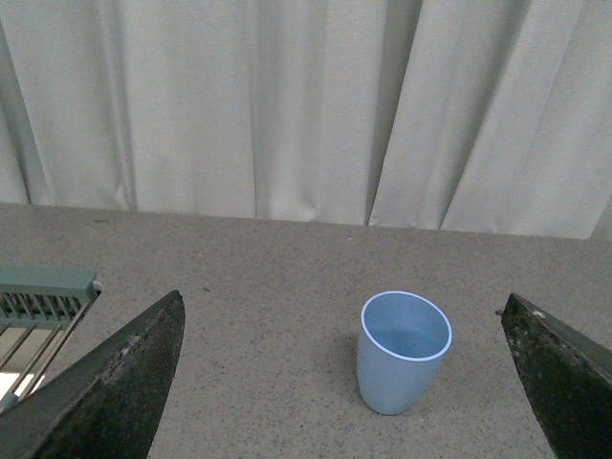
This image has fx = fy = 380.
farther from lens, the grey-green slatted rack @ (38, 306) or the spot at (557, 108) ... The spot at (557, 108)
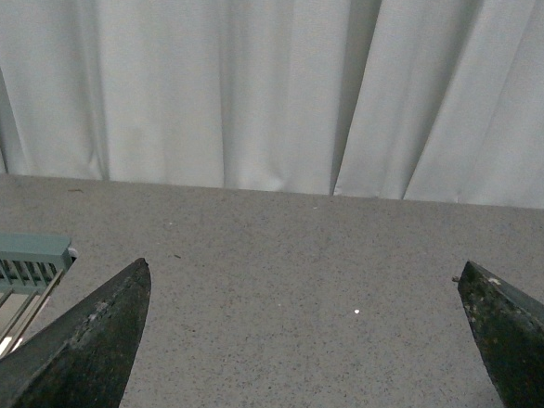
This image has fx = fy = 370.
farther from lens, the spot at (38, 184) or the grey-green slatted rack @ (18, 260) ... The spot at (38, 184)
